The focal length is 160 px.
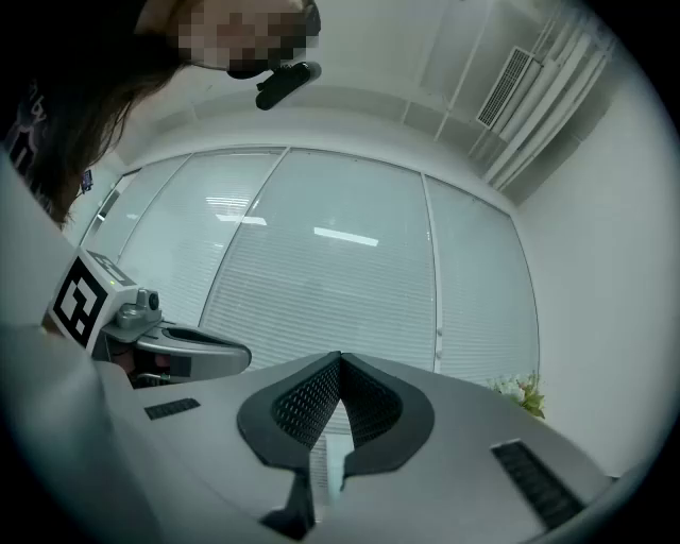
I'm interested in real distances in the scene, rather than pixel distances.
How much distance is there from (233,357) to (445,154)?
214.5cm

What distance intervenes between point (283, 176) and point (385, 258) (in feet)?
2.705

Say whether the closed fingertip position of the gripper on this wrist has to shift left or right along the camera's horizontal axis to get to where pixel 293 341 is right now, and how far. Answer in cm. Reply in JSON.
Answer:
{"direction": "left", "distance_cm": 18.6}

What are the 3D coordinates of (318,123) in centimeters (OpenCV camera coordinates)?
(-22.4, -144.1, 122.9)

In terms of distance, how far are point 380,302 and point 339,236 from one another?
0.381 m

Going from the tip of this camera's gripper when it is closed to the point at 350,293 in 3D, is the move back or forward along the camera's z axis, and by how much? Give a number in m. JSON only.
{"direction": "forward", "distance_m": 0.597}

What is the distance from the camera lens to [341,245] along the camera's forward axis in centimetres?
78.3

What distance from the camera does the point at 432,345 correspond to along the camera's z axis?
2.095ft

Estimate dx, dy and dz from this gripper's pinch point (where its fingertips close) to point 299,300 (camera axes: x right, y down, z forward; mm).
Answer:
(-173, 71, 562)

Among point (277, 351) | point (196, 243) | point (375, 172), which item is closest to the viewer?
point (277, 351)

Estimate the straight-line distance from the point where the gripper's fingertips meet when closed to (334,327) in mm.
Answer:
570

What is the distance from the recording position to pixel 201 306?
589 mm

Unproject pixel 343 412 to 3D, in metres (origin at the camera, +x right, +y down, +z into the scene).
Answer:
(0.009, 0.528, 0.483)

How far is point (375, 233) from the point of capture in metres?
0.832

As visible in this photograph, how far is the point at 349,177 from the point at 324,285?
2.442 ft

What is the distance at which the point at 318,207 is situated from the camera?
2.798 ft

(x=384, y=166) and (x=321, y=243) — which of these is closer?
(x=321, y=243)

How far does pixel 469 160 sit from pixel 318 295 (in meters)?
2.238

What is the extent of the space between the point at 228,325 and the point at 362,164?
1.299 meters

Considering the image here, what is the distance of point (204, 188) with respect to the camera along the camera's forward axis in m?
0.823

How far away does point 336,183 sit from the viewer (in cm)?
94.2

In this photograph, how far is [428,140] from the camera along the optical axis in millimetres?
1361

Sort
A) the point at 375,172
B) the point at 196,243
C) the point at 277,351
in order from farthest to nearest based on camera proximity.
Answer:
the point at 375,172 → the point at 196,243 → the point at 277,351

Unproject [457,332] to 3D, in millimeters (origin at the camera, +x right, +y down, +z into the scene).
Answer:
(573, 300, 661)

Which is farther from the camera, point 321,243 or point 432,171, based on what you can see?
point 432,171

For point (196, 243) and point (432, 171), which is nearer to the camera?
point (196, 243)

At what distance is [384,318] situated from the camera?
679mm
